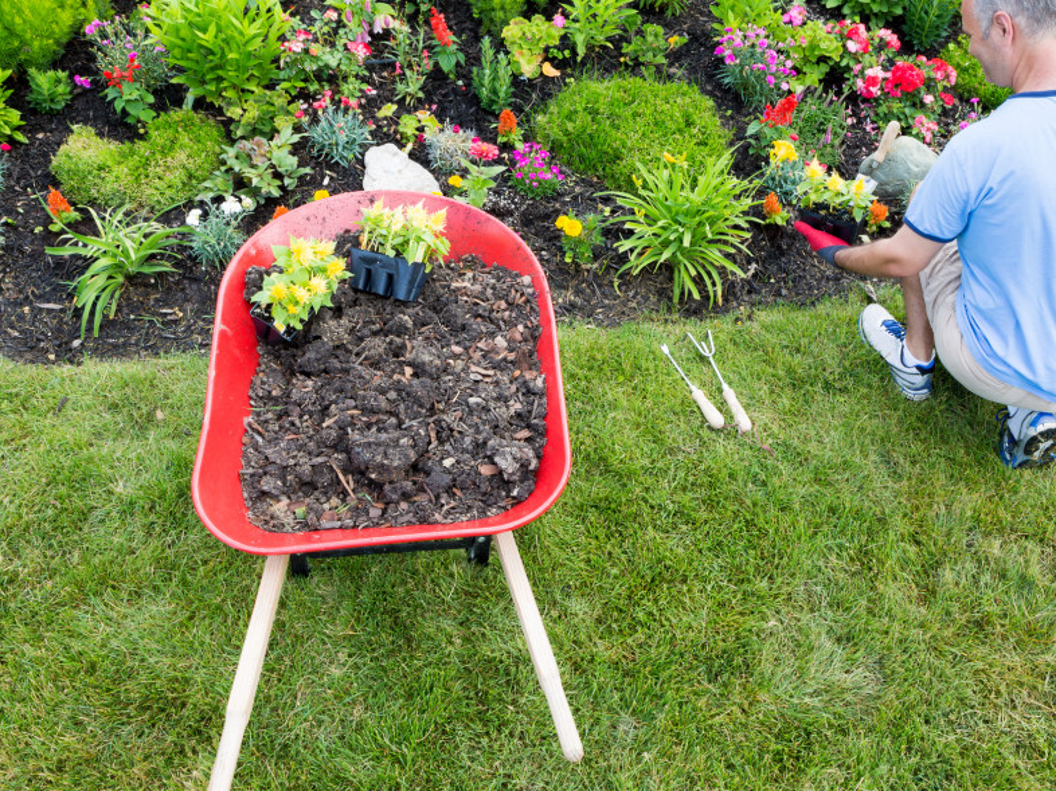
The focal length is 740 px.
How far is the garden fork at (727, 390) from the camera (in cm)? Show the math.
Endpoints: (690, 333), (743, 433)
True span ~ 43.6 cm
Span in the image = sqrt((743 - 690)**2 + (433 - 333)**2) = 113 px
Distance = focal length * true span / span in the image = 740 * 43.6 / 113 = 285.5 cm
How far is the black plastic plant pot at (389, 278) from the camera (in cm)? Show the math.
Endpoints: (350, 262), (426, 280)
True span ~ 21.8 cm
Span in the image = sqrt((426 - 350)**2 + (280 - 262)**2) = 78 px
Distance = focal length * true span / span in the image = 740 * 21.8 / 78 = 206.8 cm
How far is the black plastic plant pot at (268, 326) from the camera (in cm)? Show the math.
Endpoints: (250, 313), (297, 336)
True span ~ 14.0 cm
Span in the image = sqrt((297 - 250)**2 + (336 - 313)**2) = 52 px
Distance = focal length * true span / span in the image = 740 * 14.0 / 52 = 199.2 cm
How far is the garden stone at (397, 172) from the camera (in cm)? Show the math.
Endpoints: (363, 179), (439, 183)
True span ~ 33.6 cm
Span in the image = sqrt((439 - 363)**2 + (183 - 179)**2) = 76 px
Distance = focal length * true span / span in the image = 740 * 33.6 / 76 = 327.2 cm
